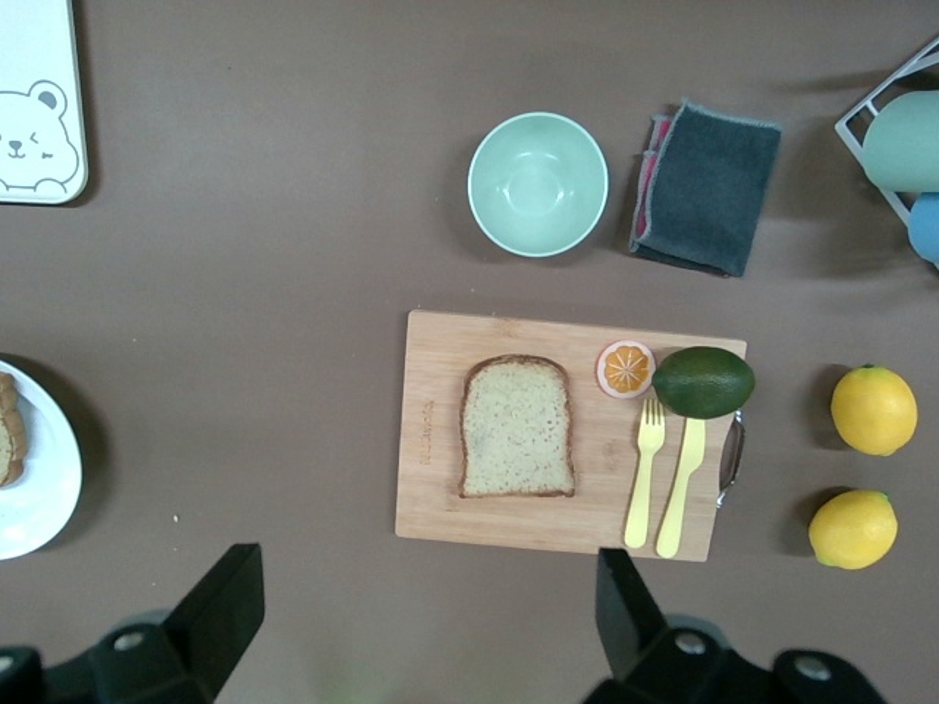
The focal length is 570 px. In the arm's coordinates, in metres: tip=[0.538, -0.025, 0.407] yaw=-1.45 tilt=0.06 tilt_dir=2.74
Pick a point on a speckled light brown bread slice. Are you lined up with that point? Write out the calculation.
Speckled light brown bread slice: at (517, 399)
Spot straight below the gripper: (470, 347)
Gap right in the picture ≈ 0.046 m
Gap up in the picture ≈ -0.052 m
Picture right, in the arm's axes = (cos(yaw), sin(yaw)) = (cos(-1.45), sin(-1.45)) = (0.121, -0.993)
Picture up, in the arm's axes = (-sin(yaw), cos(yaw)) = (0.993, 0.121)
Move = gap right * picture right + gap up * picture up = 0.046 * (0.121, -0.993) + (-0.052) * (0.993, 0.121) = (-0.046, -0.052) m
Target = tip + move = (0.538, -0.025) + (-0.046, -0.052) = (0.492, -0.077) m
Distance to move = sqrt((-0.046)^2 + (-0.052)^2) = 0.069 m
Lined up (within 0.02 m)? 0.069 >= 0.02, so no
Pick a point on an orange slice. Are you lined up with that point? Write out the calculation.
Orange slice: at (627, 363)
Spot straight below the gripper: (470, 347)
Gap right in the picture ≈ 0.152 m
Gap up in the picture ≈ -0.015 m
Picture right, in the arm's axes = (cos(yaw), sin(yaw)) = (cos(-1.45), sin(-1.45)) = (0.121, -0.993)
Picture up, in the arm's axes = (-sin(yaw), cos(yaw)) = (0.993, 0.121)
Move = gap right * picture right + gap up * picture up = 0.152 * (0.121, -0.993) + (-0.015) * (0.993, 0.121) = (0.003, -0.153) m
Target = tip + move = (0.538, -0.025) + (0.003, -0.153) = (0.541, -0.178) m
Distance to move = sqrt(0.003^2 + (-0.153)^2) = 0.153 m
Lined up (within 0.02 m)? 0.153 >= 0.02, so no
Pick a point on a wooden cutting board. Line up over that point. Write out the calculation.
Wooden cutting board: at (448, 343)
Spot straight below the gripper: (470, 347)
Gap right in the picture ≈ -0.022 m
Gap up in the picture ≈ 0.005 m
Picture right, in the arm's axes = (cos(yaw), sin(yaw)) = (cos(-1.45), sin(-1.45)) = (0.121, -0.993)
Picture up, in the arm's axes = (-sin(yaw), cos(yaw)) = (0.993, 0.121)
Move = gap right * picture right + gap up * picture up = -0.022 * (0.121, -0.993) + 0.005 * (0.993, 0.121) = (0.002, 0.022) m
Target = tip + move = (0.538, -0.025) + (0.002, 0.022) = (0.540, -0.003) m
Distance to move = sqrt(0.002^2 + 0.022^2) = 0.022 m
Lined up before the move (within 0.02 m)? 0.022 >= 0.02, so no
